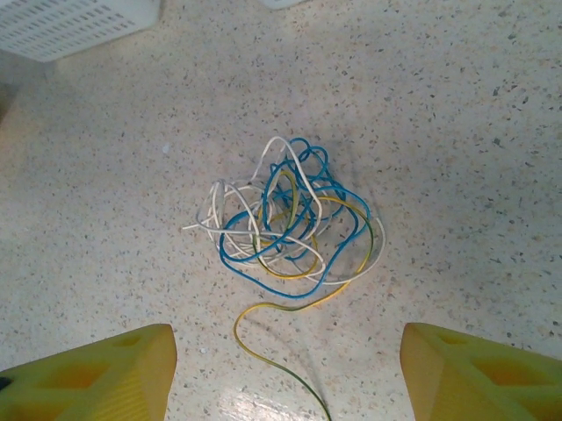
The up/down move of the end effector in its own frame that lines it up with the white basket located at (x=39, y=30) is 8.7 cm up.
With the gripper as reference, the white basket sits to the left.
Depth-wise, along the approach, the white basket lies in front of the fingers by 31.8 cm.
